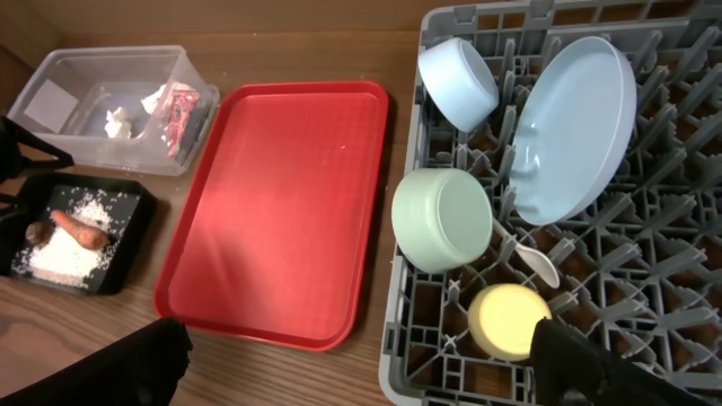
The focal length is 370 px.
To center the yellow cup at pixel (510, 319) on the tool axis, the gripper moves 0.13 metres to the right and 0.14 metres down.
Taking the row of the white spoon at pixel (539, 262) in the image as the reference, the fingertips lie below it.
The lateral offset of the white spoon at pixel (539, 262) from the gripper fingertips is 0.20 metres to the right.
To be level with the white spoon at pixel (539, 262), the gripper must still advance 0.27 metres.
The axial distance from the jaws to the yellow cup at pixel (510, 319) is 0.16 metres.
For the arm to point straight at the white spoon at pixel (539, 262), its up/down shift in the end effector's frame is 0.16 metres down.
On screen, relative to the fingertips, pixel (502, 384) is lower.
